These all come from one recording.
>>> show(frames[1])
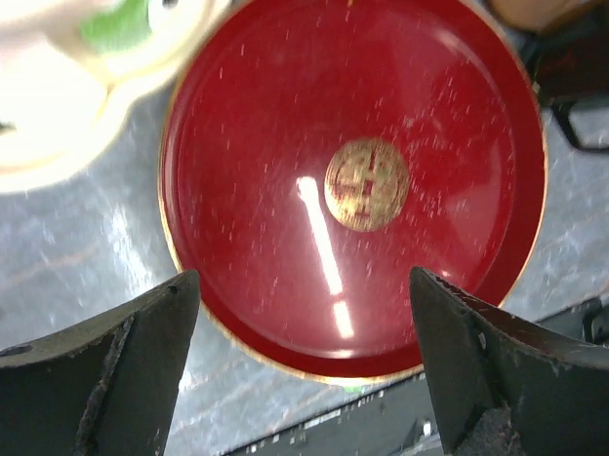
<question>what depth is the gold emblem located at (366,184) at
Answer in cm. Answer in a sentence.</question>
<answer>The range from the camera to the gold emblem located at (366,184) is 29.8 centimetres.</answer>
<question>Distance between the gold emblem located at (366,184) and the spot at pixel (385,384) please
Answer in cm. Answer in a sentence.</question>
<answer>The distance separating the gold emblem located at (366,184) and the spot at pixel (385,384) is roughly 17.3 centimetres.</answer>
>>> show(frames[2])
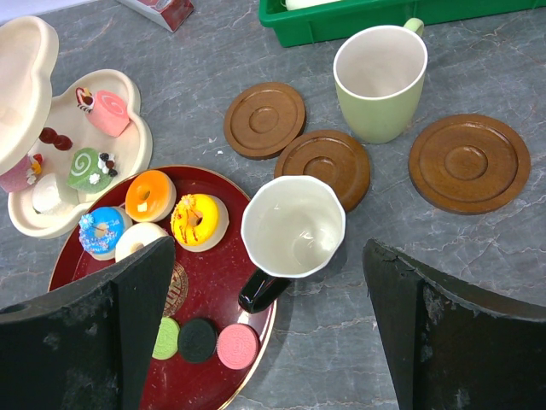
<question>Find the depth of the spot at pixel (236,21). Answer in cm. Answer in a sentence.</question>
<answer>In this image, the depth of the spot at pixel (236,21) is roughly 51.4 centimetres.</answer>
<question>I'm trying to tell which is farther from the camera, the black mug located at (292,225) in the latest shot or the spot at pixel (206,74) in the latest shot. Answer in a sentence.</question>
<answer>Comparing the spot at pixel (206,74) in the latest shot and the black mug located at (292,225) in the latest shot, the more distant object is the spot at pixel (206,74) in the latest shot.</answer>
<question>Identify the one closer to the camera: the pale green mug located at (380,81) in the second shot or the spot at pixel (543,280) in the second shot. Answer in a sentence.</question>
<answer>Looking at the pale green mug located at (380,81) in the second shot and the spot at pixel (543,280) in the second shot, what sits nearer the lens is the spot at pixel (543,280) in the second shot.</answer>
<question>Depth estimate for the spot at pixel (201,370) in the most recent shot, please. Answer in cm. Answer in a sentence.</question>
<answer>Seen from the camera, the spot at pixel (201,370) in the most recent shot lies at a depth of 35.4 centimetres.</answer>
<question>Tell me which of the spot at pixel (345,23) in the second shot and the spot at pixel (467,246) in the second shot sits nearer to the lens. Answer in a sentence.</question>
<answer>Between the spot at pixel (345,23) in the second shot and the spot at pixel (467,246) in the second shot, the one more in the foreground is the spot at pixel (467,246) in the second shot.</answer>
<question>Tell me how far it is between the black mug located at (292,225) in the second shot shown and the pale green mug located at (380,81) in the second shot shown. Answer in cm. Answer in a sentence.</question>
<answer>The black mug located at (292,225) in the second shot shown and the pale green mug located at (380,81) in the second shot shown sit about 18.7 centimetres from each other.</answer>
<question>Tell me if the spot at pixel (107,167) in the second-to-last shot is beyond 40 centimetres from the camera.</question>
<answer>No</answer>
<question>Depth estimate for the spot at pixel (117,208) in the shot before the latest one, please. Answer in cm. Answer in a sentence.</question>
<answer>In camera coordinates, the spot at pixel (117,208) in the shot before the latest one has a depth of 25.9 centimetres.</answer>
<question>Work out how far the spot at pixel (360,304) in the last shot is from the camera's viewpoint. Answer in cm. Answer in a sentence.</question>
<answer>The spot at pixel (360,304) in the last shot has a depth from the camera of 33.3 centimetres.</answer>
